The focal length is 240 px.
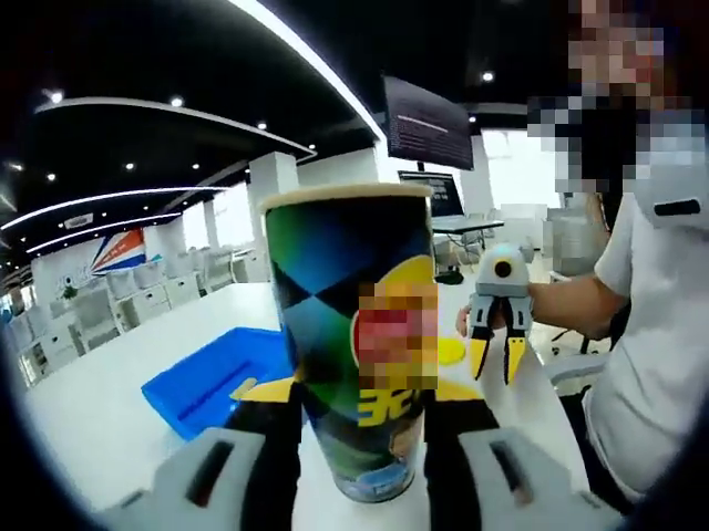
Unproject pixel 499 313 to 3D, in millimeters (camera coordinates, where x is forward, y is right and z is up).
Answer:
(290, 195, -63)

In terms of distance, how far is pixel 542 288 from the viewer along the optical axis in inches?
11.96

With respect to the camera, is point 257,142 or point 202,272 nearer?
point 202,272

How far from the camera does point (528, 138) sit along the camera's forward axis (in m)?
3.231

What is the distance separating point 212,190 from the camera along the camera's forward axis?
16.297 feet

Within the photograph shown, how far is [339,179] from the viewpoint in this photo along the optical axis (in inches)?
191.45

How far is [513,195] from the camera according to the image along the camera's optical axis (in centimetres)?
368.5

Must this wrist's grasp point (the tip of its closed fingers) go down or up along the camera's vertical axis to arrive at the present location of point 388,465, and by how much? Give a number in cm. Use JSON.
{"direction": "down", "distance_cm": 4.3}

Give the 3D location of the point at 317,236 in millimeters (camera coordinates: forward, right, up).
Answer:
(64, -13, 9)

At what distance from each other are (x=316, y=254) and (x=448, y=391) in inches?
3.00

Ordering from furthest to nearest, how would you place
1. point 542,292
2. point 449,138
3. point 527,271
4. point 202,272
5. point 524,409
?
1. point 202,272
2. point 449,138
3. point 542,292
4. point 527,271
5. point 524,409

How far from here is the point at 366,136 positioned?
4.327 meters

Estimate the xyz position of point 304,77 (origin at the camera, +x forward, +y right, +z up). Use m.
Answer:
(2.136, -0.742, 2.422)

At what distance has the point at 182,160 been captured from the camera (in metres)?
3.107

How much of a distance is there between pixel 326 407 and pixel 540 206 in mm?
5074

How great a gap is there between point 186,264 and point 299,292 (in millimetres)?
2654

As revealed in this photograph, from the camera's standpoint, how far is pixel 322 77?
1.829 m

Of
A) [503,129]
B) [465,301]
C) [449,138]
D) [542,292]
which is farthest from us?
[503,129]

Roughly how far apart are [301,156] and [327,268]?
5.436 metres

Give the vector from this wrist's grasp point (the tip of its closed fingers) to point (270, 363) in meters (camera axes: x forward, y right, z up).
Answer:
(0.223, -0.152, -0.107)

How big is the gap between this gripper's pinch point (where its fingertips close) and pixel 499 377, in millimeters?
253

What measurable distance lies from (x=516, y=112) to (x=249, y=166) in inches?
207.24

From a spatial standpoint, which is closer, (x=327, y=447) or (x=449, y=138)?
(x=327, y=447)

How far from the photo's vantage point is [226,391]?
28.3cm

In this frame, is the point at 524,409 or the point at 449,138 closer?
the point at 524,409

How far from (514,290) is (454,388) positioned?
0.242 m

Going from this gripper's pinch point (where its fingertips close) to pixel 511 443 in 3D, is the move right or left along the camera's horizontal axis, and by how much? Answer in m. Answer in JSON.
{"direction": "right", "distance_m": 0.048}
